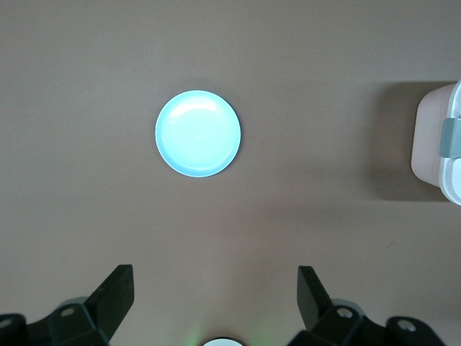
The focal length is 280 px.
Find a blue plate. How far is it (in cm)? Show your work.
Location: (198, 133)
Edge pixels: (198, 90), (198, 176)
Apparent size = 176 - 90 = 86 px
Real size ≈ 18.5 cm
Distance = focal length · real size / apparent size = 280 · 18.5 / 86 = 60.2 cm
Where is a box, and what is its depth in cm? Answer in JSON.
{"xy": [440, 140], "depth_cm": 49.0}
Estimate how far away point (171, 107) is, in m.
0.598
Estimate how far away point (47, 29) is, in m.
0.589
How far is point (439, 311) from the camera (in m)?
0.670
